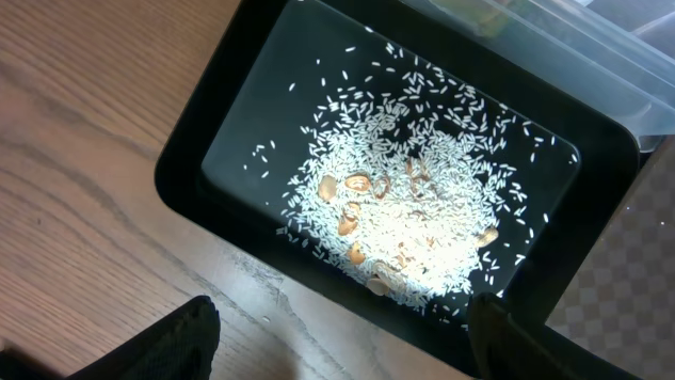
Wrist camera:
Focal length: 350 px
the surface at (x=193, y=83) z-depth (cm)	26.3
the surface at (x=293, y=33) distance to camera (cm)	25.4
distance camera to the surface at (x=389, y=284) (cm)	26.0
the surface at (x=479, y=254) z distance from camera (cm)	25.8
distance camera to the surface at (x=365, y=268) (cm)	26.0
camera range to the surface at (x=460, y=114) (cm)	25.3
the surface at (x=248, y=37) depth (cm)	23.7
